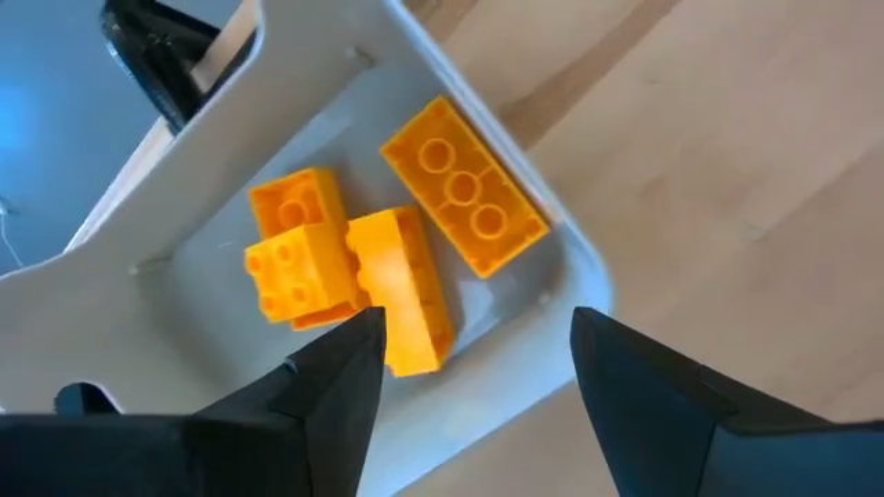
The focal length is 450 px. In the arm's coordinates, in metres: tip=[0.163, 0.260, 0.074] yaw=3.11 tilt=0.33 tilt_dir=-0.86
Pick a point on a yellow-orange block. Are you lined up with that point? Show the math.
Yellow-orange block: at (296, 200)
Spot straight below the gripper: (515, 273)
Error right in the picture: about -0.089 m
Error up in the picture: about 0.032 m
Picture right, in the arm's axes = (cos(yaw), sin(yaw)) = (cos(3.11), sin(3.11)) = (-1.000, 0.032)
Picture up, in the arm's axes = (-sin(yaw), cos(yaw)) = (-0.032, -1.000)
Move = error right * picture right + error up * picture up = -0.089 * (-1.000, 0.032) + 0.032 * (-0.032, -1.000) = (0.088, -0.035) m
New position = tip + move = (0.163, 0.260) + (0.088, -0.035) = (0.251, 0.225) m
Distance to move = sqrt(0.088^2 + (-0.035)^2) = 0.095 m
Lined up (within 0.02 m)? 0.095 >= 0.02, so no
